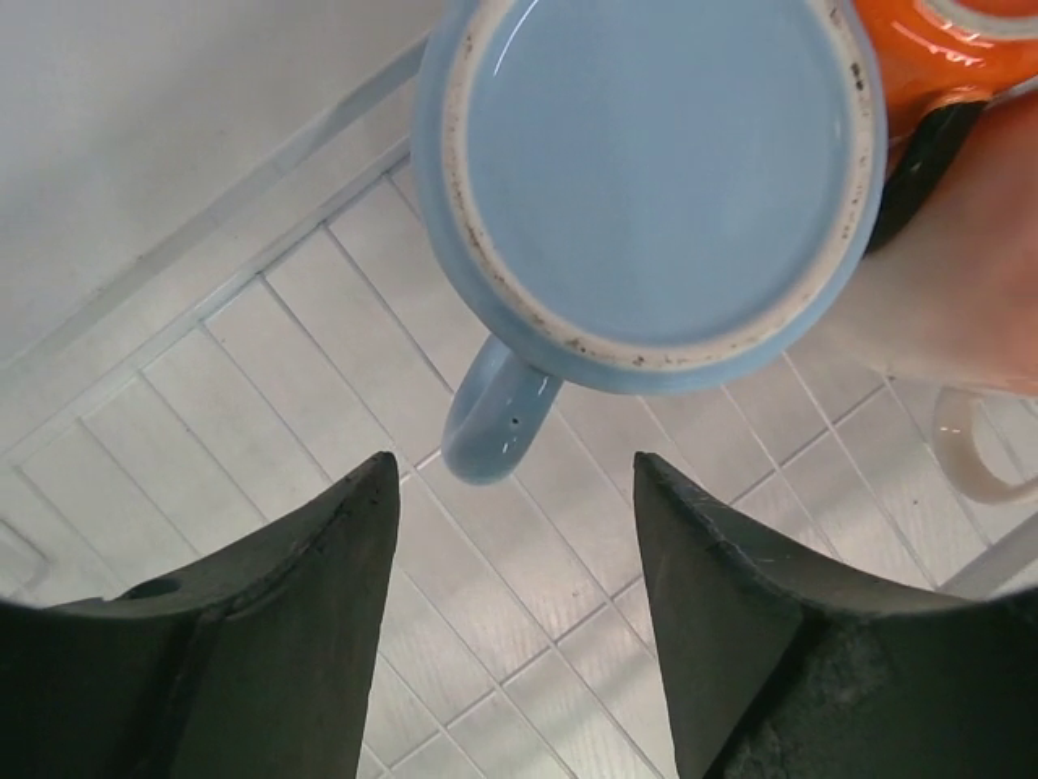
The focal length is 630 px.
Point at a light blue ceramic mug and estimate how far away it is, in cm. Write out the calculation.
Position in the image: (649, 179)
Edges: (430, 241), (866, 241)
Size in the image = 866 - 430 = 436 px
True size ≈ 9.4 cm
Distance = focal length × true size / size in the image = 630 × 9.4 / 436 = 13.6 cm
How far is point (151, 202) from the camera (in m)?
0.240
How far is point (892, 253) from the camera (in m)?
0.178
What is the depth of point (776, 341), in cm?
13.6
